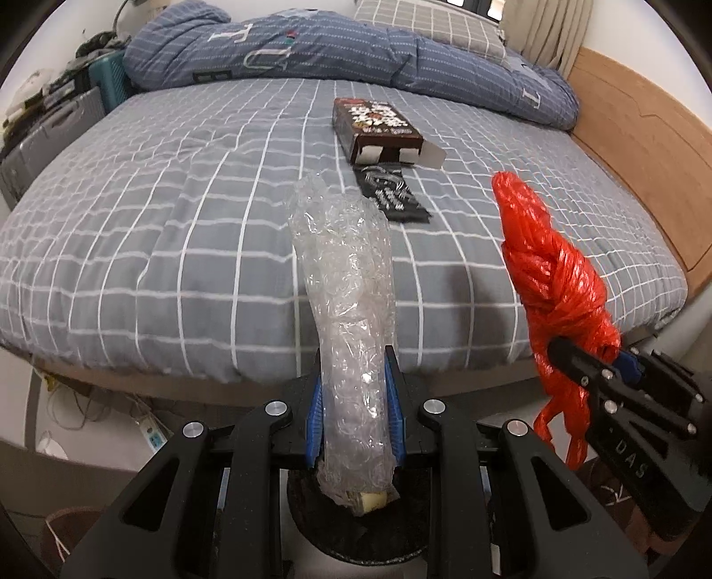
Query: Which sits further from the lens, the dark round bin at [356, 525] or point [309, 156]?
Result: The dark round bin at [356, 525].
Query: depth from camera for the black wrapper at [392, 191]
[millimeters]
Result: 283 millimeters.
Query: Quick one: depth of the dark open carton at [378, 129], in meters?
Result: 0.293 meters.
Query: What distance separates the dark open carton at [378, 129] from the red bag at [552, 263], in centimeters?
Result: 25.9 centimeters.
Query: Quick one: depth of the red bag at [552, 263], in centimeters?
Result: 13.0 centimeters.
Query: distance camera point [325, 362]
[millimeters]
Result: 98 millimeters.
